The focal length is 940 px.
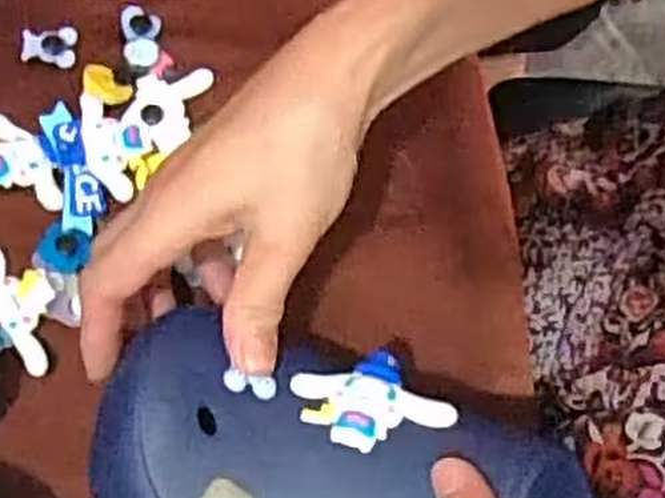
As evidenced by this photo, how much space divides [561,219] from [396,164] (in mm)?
123

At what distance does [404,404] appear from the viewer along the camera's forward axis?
34.6 cm

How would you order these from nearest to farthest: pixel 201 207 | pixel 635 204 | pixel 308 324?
pixel 201 207, pixel 308 324, pixel 635 204

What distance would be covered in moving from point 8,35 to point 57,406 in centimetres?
18.5

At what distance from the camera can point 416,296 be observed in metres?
0.438

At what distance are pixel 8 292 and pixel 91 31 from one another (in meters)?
0.137

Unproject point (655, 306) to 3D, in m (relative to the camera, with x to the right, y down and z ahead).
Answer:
(0.150, 0.027, 0.456)

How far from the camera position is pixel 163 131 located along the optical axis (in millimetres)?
438

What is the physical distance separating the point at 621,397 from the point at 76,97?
11.59 inches

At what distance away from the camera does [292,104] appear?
313 mm

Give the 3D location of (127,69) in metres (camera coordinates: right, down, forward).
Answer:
(-0.099, -0.086, 0.448)

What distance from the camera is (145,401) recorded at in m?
0.348

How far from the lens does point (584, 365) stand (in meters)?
0.482

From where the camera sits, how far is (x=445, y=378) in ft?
1.411

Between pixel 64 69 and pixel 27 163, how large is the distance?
54 mm

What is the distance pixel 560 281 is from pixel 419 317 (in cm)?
11.9

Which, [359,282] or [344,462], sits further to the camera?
[359,282]

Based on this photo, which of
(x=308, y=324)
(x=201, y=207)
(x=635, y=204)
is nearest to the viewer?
(x=201, y=207)

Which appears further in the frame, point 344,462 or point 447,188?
point 447,188

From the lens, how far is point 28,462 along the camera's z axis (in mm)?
400

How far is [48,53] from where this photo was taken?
1.472 feet

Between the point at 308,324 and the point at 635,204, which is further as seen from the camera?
the point at 635,204

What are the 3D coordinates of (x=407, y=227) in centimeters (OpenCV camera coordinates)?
(3.4, -1.0, 44.1)
